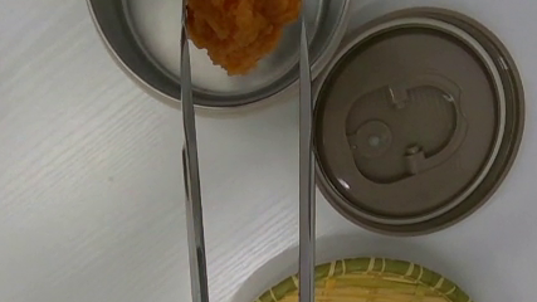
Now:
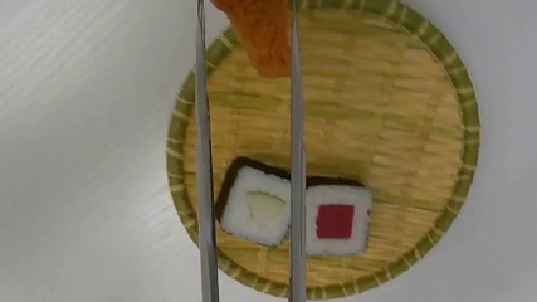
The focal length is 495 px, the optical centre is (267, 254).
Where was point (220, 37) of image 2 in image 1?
[256, 300]
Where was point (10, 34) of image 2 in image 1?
[76, 295]
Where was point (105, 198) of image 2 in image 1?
out of view
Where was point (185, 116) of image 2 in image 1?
out of view
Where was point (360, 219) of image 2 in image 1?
out of view
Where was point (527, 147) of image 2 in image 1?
out of view
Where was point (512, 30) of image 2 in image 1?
[522, 268]
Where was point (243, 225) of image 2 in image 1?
out of view
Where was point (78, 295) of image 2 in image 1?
out of view
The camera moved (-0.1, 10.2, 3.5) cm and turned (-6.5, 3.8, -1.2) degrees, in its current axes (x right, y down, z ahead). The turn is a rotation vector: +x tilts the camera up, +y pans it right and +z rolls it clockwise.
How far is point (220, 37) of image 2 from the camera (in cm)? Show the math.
Match in image 1: (256, 300)
Lens distortion: small
Without the rotation = (256, 300) rotated by (6.5, -3.8, 1.2) degrees = (223, 243)
Disparity in y = 243 − 37 = 206 px
Pixels from centre = 243 − 254 = -11 px
Depth = (focal length × move down − pixels from centre × move ahead) / disparity = (495 × 10.2 − (-11) × 3.5) / 206 = (5049 − (-38.5)) / 206 = 5087.5 / 206 = 24.7 cm
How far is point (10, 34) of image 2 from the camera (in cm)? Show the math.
Match in image 1: (76, 295)
Lens distortion: small
Without the rotation = (76, 295) rotated by (6.5, -3.8, 1.2) degrees = (38, 235)
Disparity in y = 235 − 34 = 201 px
Pixels from centre = 235 − 254 = -19 px
Depth = (focal length × move down − pixels from centre × move ahead) / disparity = (495 × 10.2 − (-19) × 3.5) / 201 = (5049 − (-66.5)) / 201 = 5115.5 / 201 = 25.5 cm
